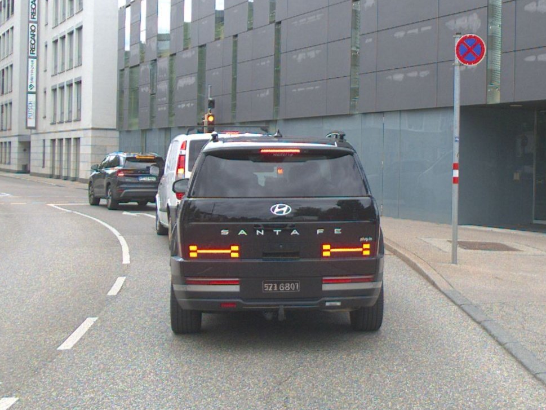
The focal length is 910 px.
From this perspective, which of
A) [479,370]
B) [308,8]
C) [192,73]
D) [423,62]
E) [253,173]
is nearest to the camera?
[479,370]

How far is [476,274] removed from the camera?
11.5 meters

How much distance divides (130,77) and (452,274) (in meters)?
39.2

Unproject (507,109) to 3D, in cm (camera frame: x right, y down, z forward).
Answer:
(592, -230, 2256)

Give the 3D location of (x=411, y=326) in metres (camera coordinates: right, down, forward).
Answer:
(1.27, 1.07, 8.40)

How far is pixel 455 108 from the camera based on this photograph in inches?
866

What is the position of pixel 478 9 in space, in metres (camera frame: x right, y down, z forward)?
(4.80, -4.35, 20.88)

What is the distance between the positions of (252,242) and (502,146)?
1638cm

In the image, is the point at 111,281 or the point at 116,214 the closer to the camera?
the point at 111,281

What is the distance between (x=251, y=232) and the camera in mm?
7305

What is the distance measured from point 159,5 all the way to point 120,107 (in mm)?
14260

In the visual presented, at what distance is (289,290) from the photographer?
7.48 m

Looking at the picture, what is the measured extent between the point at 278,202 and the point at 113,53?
5136 cm

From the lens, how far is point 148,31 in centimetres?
4506

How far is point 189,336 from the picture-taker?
8.17 m

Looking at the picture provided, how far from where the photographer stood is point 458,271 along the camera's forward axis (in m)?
11.7

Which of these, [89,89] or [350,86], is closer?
[350,86]

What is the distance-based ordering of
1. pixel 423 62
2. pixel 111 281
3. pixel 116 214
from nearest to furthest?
pixel 111 281 → pixel 423 62 → pixel 116 214

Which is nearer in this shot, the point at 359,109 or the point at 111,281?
the point at 111,281

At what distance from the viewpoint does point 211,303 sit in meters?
7.39

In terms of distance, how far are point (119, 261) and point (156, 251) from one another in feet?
4.59

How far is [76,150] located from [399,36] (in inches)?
1611

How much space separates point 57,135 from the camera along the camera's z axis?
6699 centimetres
